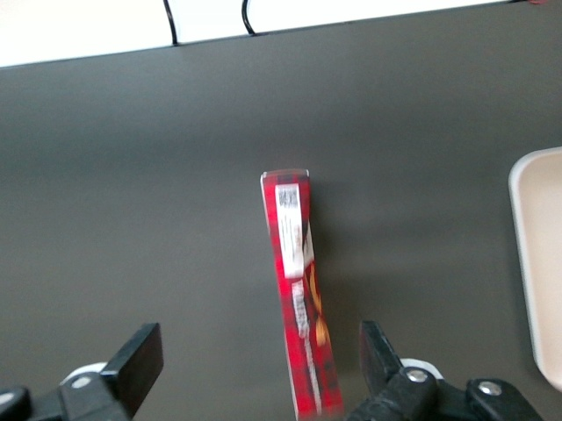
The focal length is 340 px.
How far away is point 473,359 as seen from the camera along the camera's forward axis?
0.39 meters

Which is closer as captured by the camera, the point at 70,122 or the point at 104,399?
the point at 104,399

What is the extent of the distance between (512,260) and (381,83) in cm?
24.8

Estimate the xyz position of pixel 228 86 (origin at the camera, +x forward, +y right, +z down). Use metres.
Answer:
(0.385, -0.062, -0.146)

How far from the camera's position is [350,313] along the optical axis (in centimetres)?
38.8

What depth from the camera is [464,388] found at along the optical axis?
0.39m

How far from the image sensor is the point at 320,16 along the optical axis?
38.4cm

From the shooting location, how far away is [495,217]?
38.2cm

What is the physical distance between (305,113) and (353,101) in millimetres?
56

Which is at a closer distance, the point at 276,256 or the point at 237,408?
the point at 276,256

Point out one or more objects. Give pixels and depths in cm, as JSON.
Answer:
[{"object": "box", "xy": [299, 290], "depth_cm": 28.2}, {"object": "tray", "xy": [537, 263], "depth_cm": 38.0}]

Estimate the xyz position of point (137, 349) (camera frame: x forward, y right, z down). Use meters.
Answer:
(0.124, -0.054, 0.049)

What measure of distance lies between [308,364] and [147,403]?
0.750 ft

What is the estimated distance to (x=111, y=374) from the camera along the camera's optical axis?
112 mm

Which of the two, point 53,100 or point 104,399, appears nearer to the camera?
point 104,399

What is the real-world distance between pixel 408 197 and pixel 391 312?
0.13 meters

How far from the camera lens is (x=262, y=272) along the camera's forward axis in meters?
0.39

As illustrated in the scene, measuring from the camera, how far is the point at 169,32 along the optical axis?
15.24 inches
